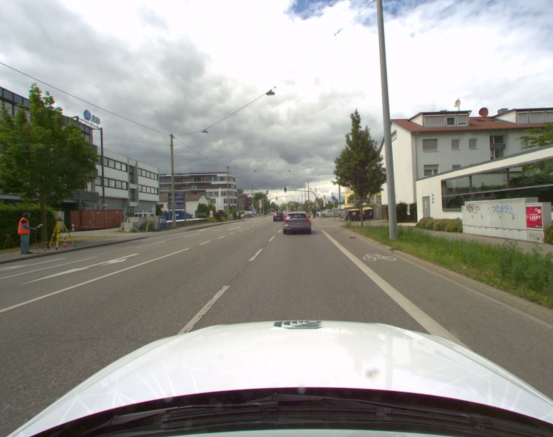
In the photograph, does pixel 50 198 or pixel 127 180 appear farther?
pixel 127 180

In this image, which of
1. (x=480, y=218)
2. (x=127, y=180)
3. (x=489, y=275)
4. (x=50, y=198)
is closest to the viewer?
(x=489, y=275)

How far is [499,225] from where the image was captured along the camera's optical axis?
473 inches

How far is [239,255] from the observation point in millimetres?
10138

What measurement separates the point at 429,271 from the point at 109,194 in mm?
57166

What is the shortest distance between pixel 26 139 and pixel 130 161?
4730 centimetres

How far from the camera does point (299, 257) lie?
30.7 feet

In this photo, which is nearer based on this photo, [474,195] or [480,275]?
[480,275]

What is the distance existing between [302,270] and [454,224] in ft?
40.9

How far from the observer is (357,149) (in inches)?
810

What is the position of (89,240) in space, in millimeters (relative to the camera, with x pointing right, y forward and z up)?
(-11758, 19402, -1356)

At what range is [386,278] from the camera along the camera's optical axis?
618 centimetres

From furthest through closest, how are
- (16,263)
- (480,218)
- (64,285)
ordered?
(480,218)
(16,263)
(64,285)

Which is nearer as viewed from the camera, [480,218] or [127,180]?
[480,218]

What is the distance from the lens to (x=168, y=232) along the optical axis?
1029 inches

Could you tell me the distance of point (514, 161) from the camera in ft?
43.4

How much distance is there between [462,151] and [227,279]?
32041 millimetres

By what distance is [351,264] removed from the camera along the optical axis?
26.1 ft

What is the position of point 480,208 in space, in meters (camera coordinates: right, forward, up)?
(9.68, 13.27, 0.48)

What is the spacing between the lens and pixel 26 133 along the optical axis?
1719cm

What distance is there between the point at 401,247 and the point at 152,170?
70790 millimetres

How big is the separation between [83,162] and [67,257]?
9049 millimetres

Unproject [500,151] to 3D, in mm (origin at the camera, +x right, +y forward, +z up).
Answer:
(24878, 30750, 7271)
